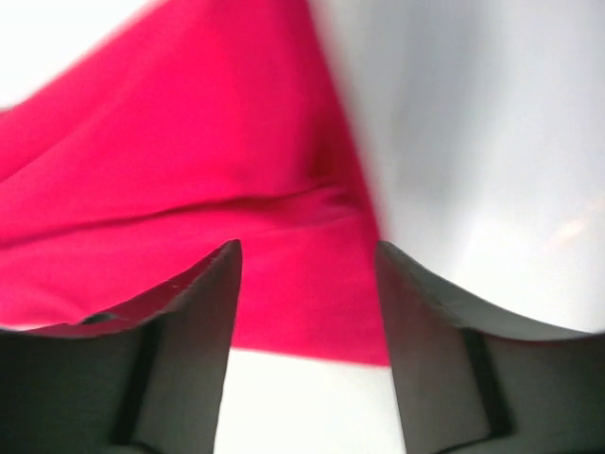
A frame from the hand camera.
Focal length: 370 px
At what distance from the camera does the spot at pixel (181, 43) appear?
19.5 cm
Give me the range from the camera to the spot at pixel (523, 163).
16.3 cm
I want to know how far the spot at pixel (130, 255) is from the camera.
23.7 cm
